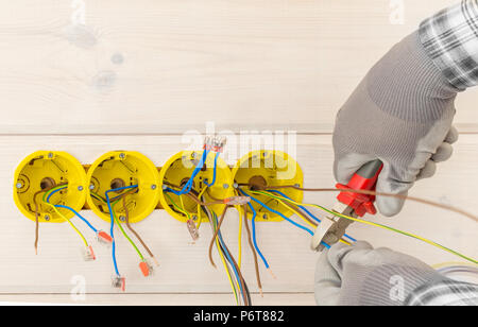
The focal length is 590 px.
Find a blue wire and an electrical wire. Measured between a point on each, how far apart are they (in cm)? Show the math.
Blue wire: at (284, 217), depth ~ 58.7 cm
Electrical wire: at (221, 254), depth ~ 58.1 cm
Difference across the image ~ 7.2 cm
Depth difference = 58.7 - 58.1 = 0.6 cm
Straight-line distance = sqrt(difference across the image**2 + depth difference**2) = sqrt(7.2**2 + 0.6**2) = 7.2 cm
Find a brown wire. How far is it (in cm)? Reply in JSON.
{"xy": [232, 258], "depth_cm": 57.2}
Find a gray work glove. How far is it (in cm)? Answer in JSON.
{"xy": [397, 123], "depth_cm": 52.6}
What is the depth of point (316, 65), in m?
0.602
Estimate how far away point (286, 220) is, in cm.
60.0
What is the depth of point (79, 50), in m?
0.606
